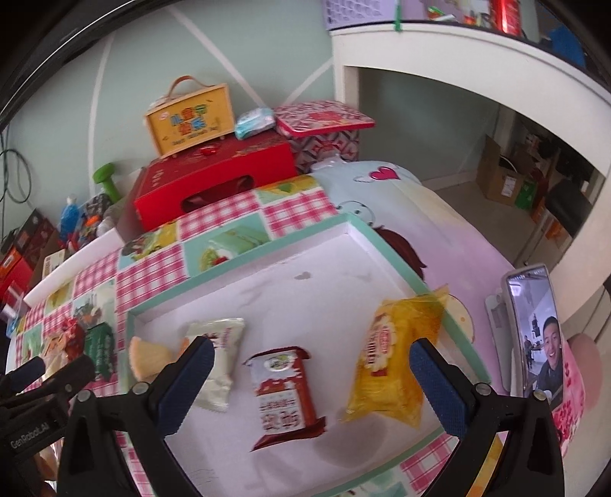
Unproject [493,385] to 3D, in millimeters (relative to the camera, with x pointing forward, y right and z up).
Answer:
(158, 181, -114)

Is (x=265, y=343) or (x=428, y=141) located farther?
(x=428, y=141)

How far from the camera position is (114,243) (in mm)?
325

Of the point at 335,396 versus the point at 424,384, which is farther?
the point at 335,396

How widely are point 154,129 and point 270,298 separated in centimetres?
50.0

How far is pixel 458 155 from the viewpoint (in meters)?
0.992

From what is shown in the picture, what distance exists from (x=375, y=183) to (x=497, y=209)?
121.6 cm

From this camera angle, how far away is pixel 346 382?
0.179 meters

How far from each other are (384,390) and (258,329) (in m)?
0.132

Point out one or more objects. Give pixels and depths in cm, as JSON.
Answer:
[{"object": "yellow bag", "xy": [397, 366], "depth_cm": 13.6}, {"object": "red-brown packet", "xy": [285, 393], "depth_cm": 15.6}, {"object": "red gift box", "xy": [217, 180], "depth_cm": 40.7}, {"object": "jelly cup", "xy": [147, 353], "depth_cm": 17.8}, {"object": "stand", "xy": [498, 341], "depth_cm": 18.3}, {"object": "white wrapped cake", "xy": [222, 363], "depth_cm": 18.3}]

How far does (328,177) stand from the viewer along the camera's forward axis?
1.236 feet

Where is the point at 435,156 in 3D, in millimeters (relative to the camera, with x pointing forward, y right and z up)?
(942, 619, 553)

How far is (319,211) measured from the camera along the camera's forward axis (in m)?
0.323

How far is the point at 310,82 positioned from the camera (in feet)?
1.762

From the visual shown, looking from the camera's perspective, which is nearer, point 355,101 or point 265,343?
point 265,343

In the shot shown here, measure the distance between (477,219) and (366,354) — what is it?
3.958 ft

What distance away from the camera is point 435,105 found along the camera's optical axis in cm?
72.1

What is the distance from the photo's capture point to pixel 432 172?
39.80 inches
